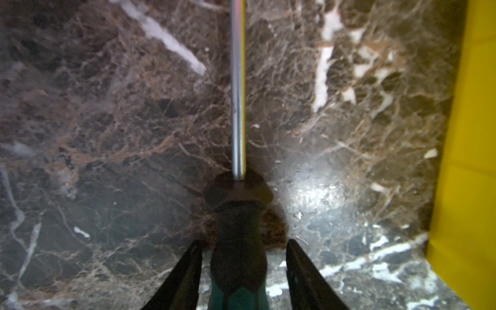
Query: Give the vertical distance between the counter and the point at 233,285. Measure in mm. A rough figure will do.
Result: ~27 mm
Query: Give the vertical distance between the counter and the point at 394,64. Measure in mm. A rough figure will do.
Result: ~0 mm
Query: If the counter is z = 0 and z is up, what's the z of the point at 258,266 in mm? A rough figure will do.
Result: ~22 mm
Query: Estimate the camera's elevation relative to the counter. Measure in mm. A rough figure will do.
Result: ~83 mm
